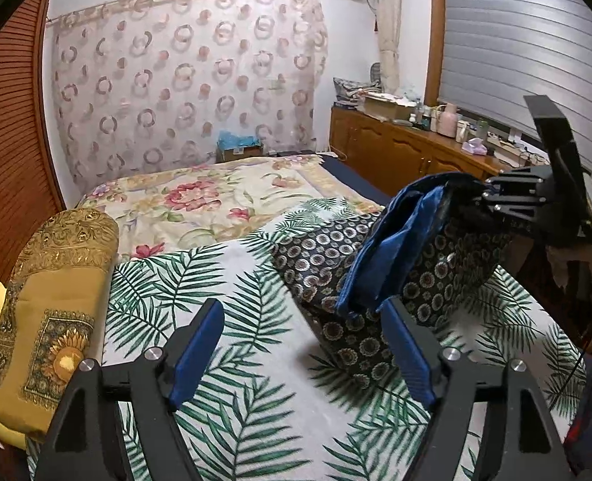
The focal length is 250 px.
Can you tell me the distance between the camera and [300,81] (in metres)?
1.817

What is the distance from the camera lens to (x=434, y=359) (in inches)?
2.69

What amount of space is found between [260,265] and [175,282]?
105 millimetres

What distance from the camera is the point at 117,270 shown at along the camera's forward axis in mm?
274

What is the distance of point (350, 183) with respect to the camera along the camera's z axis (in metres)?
1.206

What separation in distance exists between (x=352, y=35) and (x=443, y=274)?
2425 mm

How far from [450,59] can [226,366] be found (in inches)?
86.52

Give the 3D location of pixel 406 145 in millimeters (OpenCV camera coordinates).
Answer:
(716, -618, 1473)

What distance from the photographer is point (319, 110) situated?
6.737ft

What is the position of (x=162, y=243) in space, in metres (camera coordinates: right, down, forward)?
(-0.428, 0.009, 0.745)

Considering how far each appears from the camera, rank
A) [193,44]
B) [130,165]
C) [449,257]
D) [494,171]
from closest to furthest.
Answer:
1. [449,257]
2. [494,171]
3. [193,44]
4. [130,165]

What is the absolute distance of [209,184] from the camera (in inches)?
44.23

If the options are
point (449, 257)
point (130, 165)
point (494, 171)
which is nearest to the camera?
point (449, 257)

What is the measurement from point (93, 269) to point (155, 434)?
0.250 metres

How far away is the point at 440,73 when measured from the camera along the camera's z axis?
1423mm

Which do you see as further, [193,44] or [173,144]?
[173,144]

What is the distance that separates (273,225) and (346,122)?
5.244 feet

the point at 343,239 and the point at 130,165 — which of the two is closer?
the point at 343,239

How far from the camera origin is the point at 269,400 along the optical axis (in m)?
0.178

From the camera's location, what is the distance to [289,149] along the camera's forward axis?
2.117m

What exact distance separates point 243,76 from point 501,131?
1.927 metres

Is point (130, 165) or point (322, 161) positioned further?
point (130, 165)

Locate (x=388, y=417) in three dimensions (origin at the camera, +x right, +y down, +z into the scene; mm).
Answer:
(76, 148, 165)
